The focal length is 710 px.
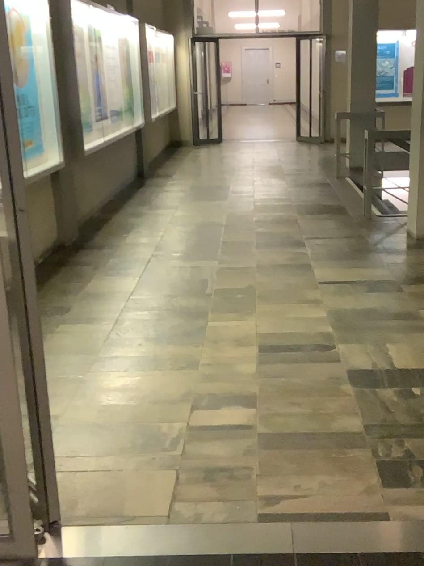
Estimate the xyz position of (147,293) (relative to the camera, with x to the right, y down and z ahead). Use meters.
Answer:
(-0.45, 0.07, 4.94)

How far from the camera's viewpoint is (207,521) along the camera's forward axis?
2449 mm

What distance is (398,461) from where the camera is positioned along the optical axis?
2.75 meters

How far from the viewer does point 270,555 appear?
2263mm

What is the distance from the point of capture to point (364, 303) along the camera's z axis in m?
4.59

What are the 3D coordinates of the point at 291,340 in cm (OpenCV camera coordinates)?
(45, 33, 403)

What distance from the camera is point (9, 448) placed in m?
2.19

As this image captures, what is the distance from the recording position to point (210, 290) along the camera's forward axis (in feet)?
16.3

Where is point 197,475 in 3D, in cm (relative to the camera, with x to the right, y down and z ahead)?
(-5, 73, 274)

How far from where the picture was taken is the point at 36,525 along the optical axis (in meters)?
2.40

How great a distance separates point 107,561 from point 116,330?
2.12 m

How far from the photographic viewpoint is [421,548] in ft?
7.40

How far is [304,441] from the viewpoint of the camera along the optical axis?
2.95 m

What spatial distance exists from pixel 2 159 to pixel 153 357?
1944 mm
